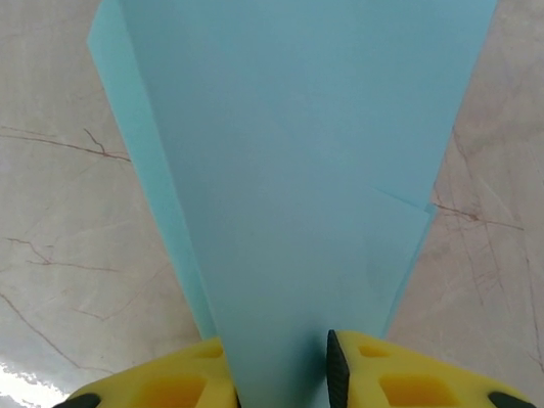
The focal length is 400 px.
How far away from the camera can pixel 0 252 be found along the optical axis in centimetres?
9.6

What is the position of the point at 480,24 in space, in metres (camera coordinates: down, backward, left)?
(-0.050, -0.108, -0.058)

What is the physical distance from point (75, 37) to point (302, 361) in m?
0.097

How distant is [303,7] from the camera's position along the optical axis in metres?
0.102

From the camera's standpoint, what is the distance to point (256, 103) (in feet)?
0.327

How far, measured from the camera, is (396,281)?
0.102m

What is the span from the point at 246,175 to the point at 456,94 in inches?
2.40

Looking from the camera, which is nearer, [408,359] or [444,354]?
[408,359]

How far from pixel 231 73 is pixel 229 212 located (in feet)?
0.114

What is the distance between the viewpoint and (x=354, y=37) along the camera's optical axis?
103mm

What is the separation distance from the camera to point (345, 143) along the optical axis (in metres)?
0.100

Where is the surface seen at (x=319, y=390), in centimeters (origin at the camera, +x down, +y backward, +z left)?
(4.5, -9.6, -1.1)

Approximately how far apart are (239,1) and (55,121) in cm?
5.5

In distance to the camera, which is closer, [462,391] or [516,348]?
[462,391]

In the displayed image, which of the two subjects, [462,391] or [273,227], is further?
[273,227]

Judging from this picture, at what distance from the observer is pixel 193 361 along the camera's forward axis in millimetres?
75

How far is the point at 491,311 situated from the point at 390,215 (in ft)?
0.123

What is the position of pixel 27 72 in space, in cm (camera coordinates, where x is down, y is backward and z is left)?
(-3.2, -9.9, 6.0)

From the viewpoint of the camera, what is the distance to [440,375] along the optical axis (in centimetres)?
6.7

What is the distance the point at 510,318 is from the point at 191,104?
0.327 ft

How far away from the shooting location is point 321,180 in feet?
0.325
